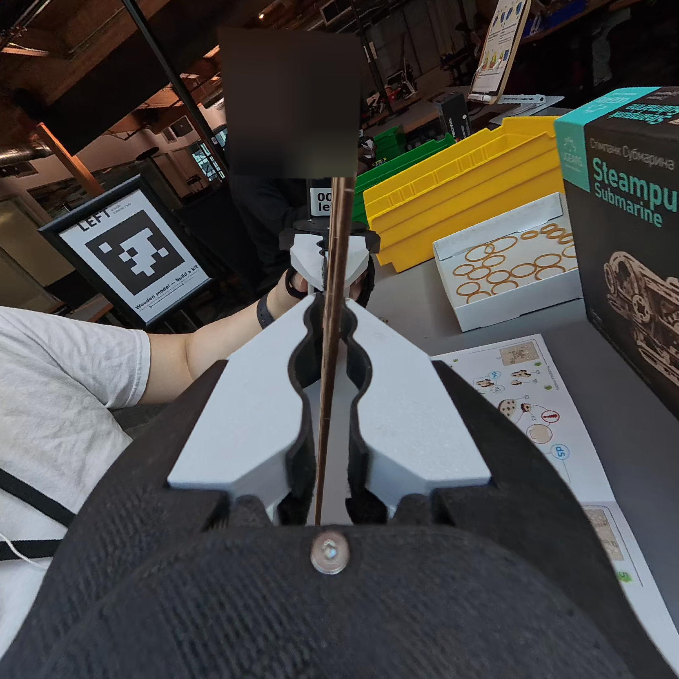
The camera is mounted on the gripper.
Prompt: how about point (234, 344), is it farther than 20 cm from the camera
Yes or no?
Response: Yes

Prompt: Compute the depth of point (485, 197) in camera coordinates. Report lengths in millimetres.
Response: About 455 mm

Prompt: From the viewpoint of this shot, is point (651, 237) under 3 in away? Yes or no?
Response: No

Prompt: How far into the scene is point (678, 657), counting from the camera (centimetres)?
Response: About 14.2 cm

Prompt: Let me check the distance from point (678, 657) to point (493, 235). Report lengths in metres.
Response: About 0.432 m

